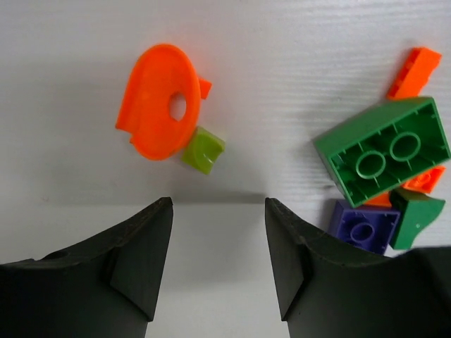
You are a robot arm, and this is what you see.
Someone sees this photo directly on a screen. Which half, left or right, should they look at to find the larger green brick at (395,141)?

Right

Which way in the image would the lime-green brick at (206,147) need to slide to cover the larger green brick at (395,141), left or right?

Right

